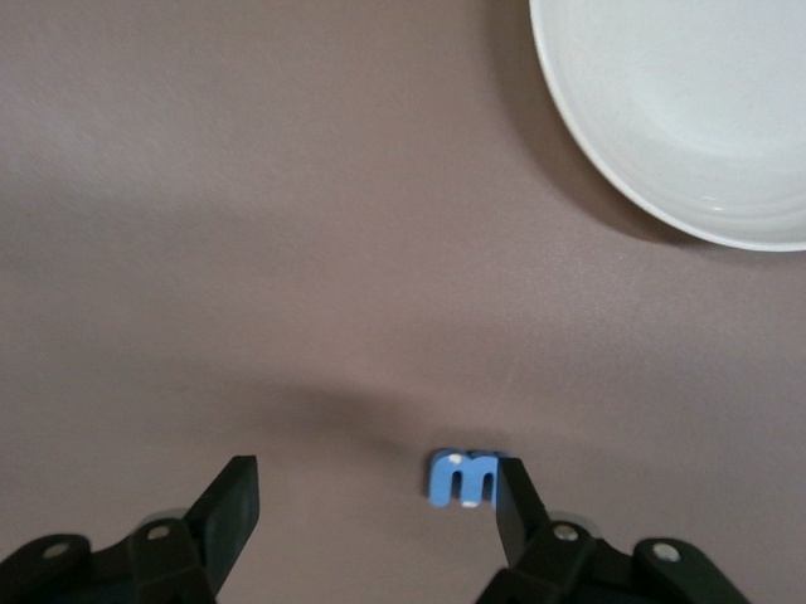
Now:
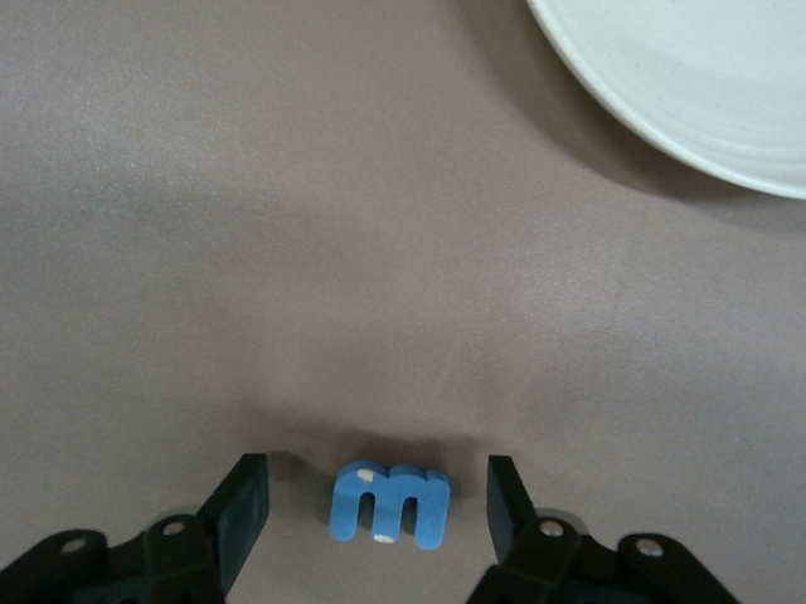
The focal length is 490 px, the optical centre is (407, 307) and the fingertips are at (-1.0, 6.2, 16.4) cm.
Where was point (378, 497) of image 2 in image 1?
[465, 474]
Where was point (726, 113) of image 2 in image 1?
[706, 183]
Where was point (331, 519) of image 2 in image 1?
[431, 491]
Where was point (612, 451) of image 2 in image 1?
[634, 433]
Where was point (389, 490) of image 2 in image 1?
[473, 468]
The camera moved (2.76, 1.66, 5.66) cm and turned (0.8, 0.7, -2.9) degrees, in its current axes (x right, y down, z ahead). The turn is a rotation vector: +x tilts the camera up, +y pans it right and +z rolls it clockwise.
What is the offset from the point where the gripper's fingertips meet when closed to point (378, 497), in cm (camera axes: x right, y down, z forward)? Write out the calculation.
Match in image 1: (465, 474)
Lens distortion: small
With the camera's turn undone = (465, 474) rotated by (-0.8, -0.7, 2.9) degrees = (450, 484)
Shift in x = 450 - 378 = 72 px
Pixels from centre = 450 - 407 = 43 px
Depth = (focal length * move right - pixels from centre * move ahead) / shift = (490 * 2.76 - 43 * 5.66) / 72 = (1352.4 - 243.38) / 72 = 1109.02 / 72 = 15.4 cm
Right of the camera = (x - centre x) * depth / focal length = (378 - 407) * 15.4 / 490 = -0.9 cm
Down from the camera = (y - centre y) * depth / focal length = (497 - 307) * 15.4 / 490 = 6.0 cm
Offset = (right, down, depth) - fingertips = (-0.9, 6.0, 15.4) - (-1.0, 6.2, 16.4) = (0.1, -0.2, -1.0) cm
Between the fingers? yes
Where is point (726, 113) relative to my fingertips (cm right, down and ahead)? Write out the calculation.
Match in image 1: (706, 183)
Lens distortion: small
With the camera's turn undone = (706, 183) rotated by (-0.8, -0.7, 2.9) degrees = (703, 206)
Shift in y = 206 - 113 = 93 px
Pixels from centre = 206 - 307 = -101 px
Depth = (focal length * move down - pixels from centre * move ahead) / shift = (490 * 1.66 - (-101) * 5.66) / 93 = (813.4 - (-571.66)) / 93 = 1385.06 / 93 = 14.9 cm
Right of the camera ~ 9.9 cm
Down from the camera ~ -5.9 cm
Offset = (right, down, depth) - fingertips = (9.9, -5.9, 14.9) - (-1.0, 6.2, 16.4) = (10.9, -12.1, -1.5) cm
Between the fingers? no
